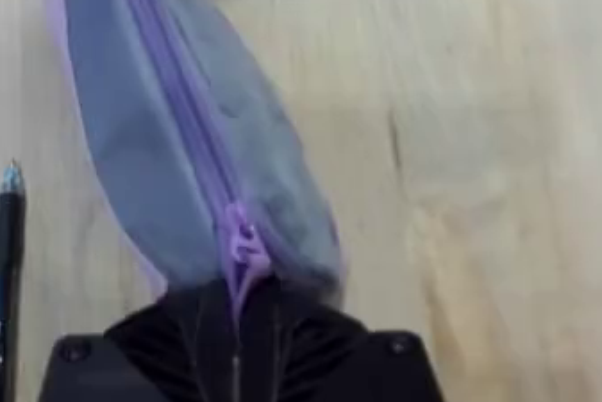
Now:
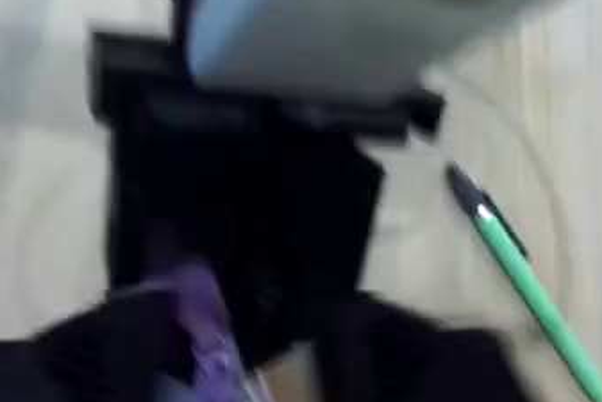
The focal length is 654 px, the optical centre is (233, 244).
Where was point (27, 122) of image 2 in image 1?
out of view
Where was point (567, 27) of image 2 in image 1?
out of view
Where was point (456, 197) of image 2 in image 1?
out of view
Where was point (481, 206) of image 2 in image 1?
out of view
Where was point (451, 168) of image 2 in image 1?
out of view
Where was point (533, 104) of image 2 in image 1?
out of view
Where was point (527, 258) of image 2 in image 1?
out of view
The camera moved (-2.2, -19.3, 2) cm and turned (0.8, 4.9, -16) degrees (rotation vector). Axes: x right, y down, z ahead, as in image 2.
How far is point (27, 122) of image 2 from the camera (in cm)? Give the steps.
Same point in image 1: out of view, so can't triangulate
Depth: about 35.0 cm
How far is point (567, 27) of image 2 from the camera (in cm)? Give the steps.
Same point in image 1: out of view, so can't triangulate
Depth: about 40.0 cm
